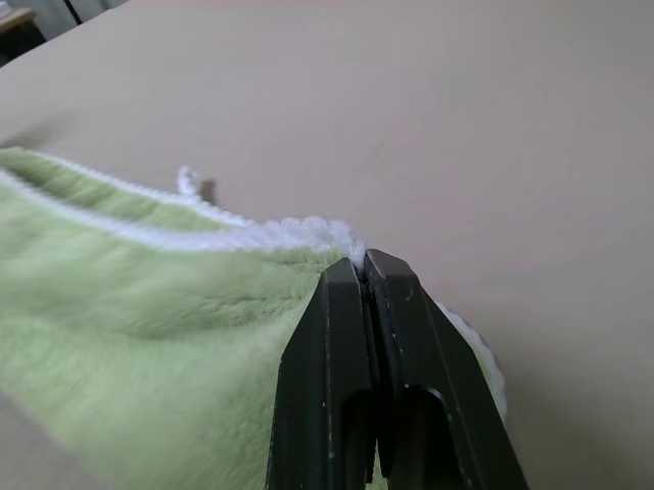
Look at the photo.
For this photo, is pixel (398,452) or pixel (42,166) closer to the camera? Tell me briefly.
I'd say pixel (398,452).
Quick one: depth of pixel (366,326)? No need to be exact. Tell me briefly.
That's 7 cm.
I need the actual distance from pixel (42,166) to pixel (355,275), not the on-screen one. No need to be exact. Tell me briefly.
About 31 cm.
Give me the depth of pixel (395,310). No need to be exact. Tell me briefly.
Its depth is about 7 cm.
